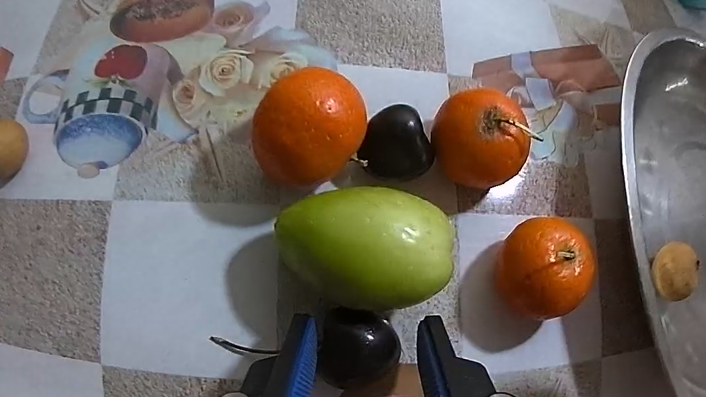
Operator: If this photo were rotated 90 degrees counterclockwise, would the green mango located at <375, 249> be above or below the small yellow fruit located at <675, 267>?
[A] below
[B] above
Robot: [A] below
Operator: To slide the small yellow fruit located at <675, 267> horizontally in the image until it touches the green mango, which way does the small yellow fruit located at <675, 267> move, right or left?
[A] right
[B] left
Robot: [B] left
